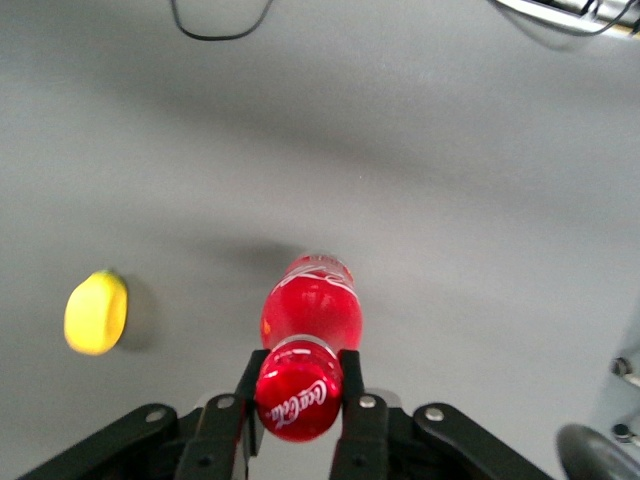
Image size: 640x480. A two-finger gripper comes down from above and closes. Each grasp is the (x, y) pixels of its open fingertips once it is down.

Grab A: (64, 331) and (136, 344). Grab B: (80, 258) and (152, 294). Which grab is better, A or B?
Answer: A

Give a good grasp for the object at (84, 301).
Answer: [[62, 297], [143, 326]]

